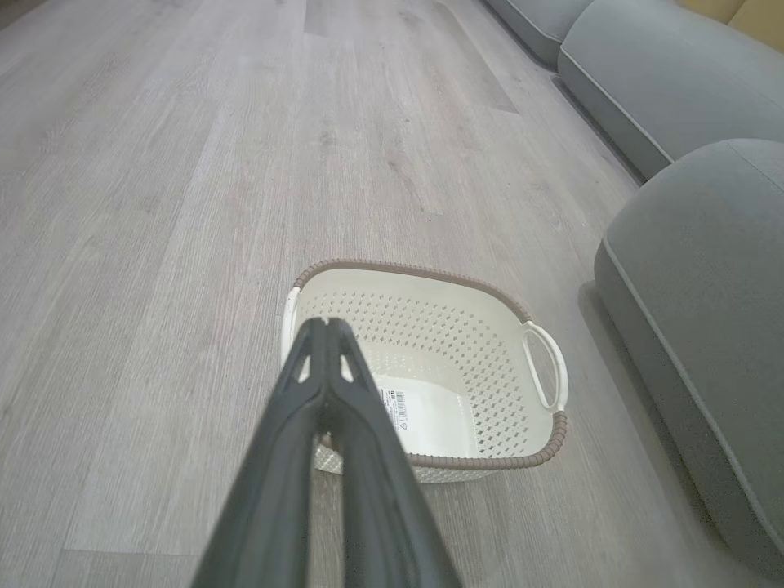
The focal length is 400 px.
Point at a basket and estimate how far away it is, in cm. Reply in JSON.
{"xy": [443, 331], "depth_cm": 57.9}
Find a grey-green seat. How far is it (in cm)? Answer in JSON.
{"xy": [729, 260], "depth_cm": 50.0}
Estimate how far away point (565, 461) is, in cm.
55.0
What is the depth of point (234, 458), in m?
0.472
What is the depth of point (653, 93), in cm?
112.8
